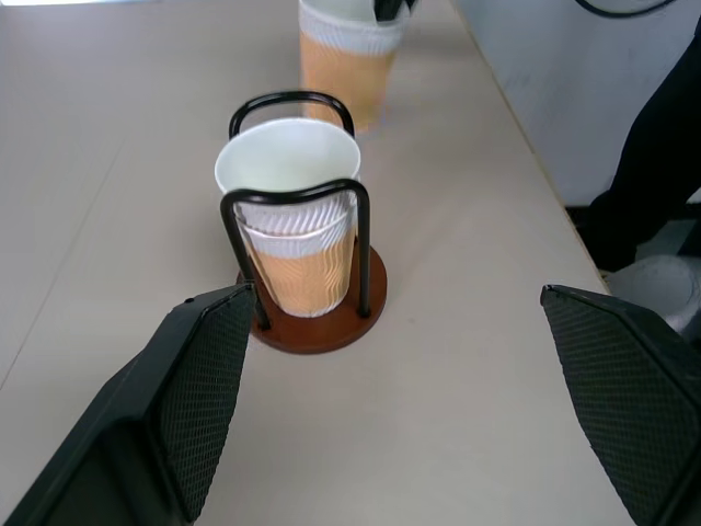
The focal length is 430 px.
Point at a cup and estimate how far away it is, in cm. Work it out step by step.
Location: (346, 48)
Endpoints: (301, 65), (391, 65)
Apparent size = 391 - 301 = 90 px
True size ≈ 6.8 cm
Depth = focal length × true size / apparent size = 430 × 6.8 / 90 = 32.5 cm
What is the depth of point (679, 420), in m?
0.062
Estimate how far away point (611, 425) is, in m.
0.077
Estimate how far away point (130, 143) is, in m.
0.413
